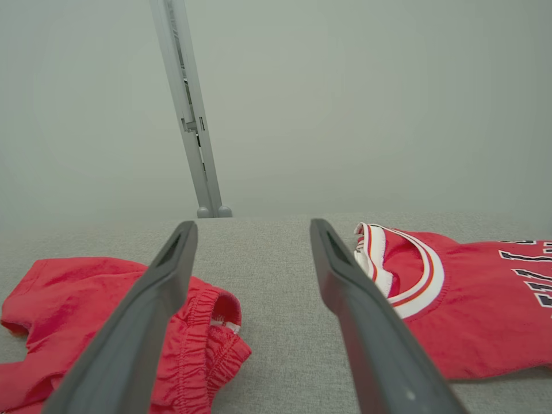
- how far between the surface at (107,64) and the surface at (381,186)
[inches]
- 30.7 in
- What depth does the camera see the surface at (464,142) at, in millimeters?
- 717 mm
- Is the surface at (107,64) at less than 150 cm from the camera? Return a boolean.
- true
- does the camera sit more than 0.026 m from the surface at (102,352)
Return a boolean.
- true
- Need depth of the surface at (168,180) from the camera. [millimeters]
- 809 mm
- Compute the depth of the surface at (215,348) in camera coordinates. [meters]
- 0.193 m
